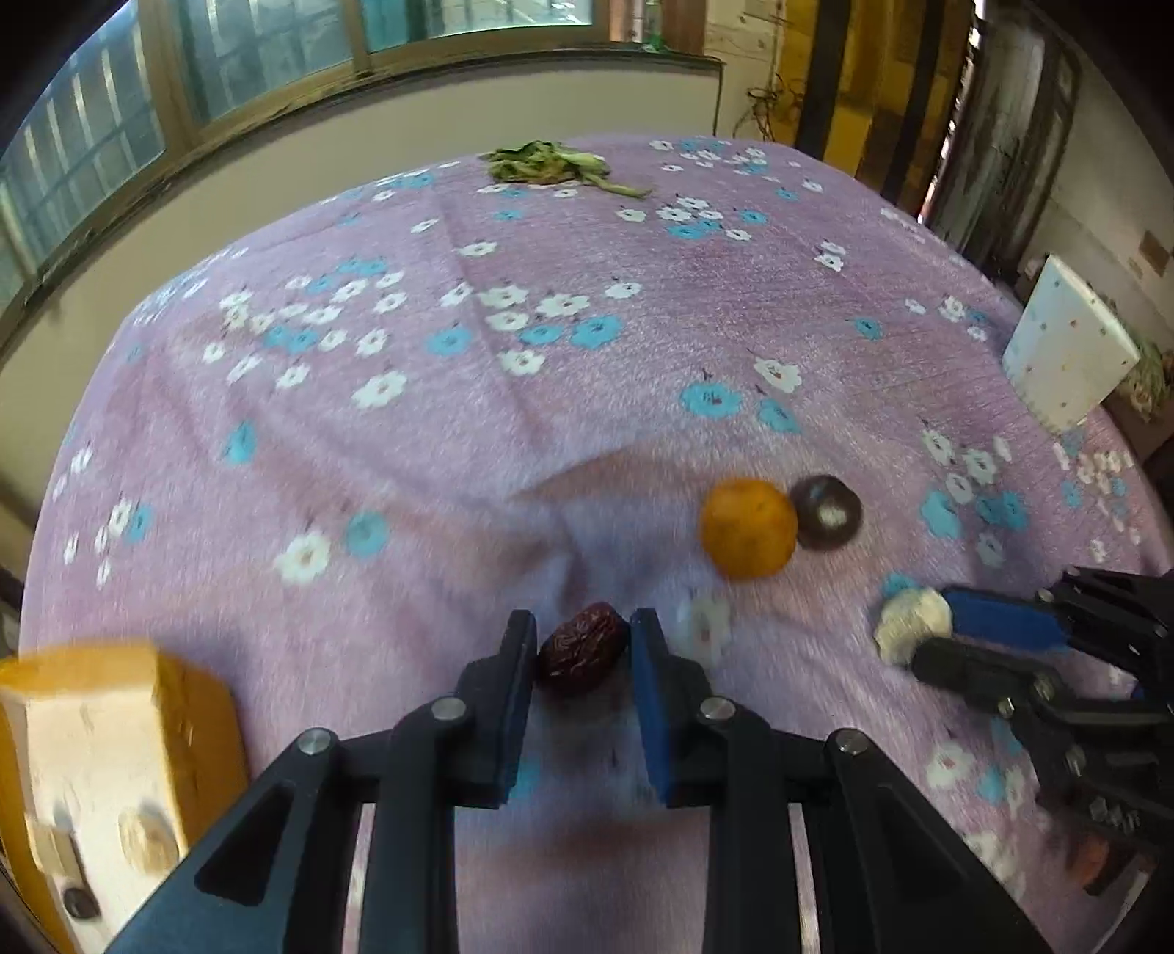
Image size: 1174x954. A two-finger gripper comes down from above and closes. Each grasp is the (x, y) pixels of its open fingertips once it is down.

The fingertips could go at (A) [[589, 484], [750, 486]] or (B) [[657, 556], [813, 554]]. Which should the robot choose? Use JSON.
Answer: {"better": "B", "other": "slips"}

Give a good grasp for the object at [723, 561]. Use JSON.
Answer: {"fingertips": [[673, 495], [804, 588]]}

